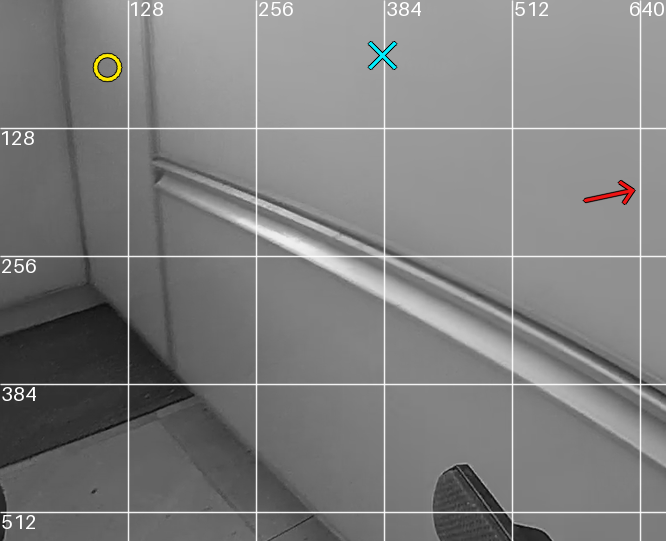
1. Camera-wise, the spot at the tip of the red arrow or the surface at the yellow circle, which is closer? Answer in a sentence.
Between the spot at the tip of the red arrow and the surface at the yellow circle, the one closer to the camera is the spot at the tip of the red arrow.
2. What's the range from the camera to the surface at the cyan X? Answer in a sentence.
In camera coordinates, the surface at the cyan X has a depth of 33.3cm.
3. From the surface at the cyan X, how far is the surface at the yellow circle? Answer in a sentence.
In the real scene, the surface at the cyan X and the surface at the yellow circle are separated by 51.1cm, point to point.
